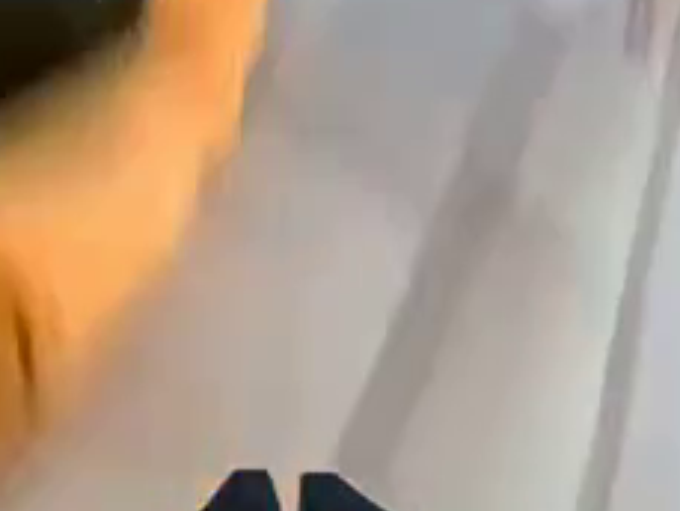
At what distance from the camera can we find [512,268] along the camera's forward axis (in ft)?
0.680

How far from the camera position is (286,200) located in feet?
0.618

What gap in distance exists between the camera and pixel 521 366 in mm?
191

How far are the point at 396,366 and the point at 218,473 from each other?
0.143 feet

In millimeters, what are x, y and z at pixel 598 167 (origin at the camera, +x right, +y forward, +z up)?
(60, 242, 20)

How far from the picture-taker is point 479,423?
0.178m

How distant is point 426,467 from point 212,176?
0.218 feet

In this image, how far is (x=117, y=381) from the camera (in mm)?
147

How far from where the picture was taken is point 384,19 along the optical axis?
238 mm

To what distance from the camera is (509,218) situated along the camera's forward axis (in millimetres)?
216

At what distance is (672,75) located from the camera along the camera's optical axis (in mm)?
283

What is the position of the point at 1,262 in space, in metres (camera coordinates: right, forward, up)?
(-0.045, 0.123, -0.001)

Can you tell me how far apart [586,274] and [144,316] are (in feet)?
0.340

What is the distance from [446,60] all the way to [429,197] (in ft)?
0.153

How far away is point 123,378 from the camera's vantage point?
148 millimetres

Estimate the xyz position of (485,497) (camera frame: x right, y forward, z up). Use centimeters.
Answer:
(2.5, 16.9, -4.2)
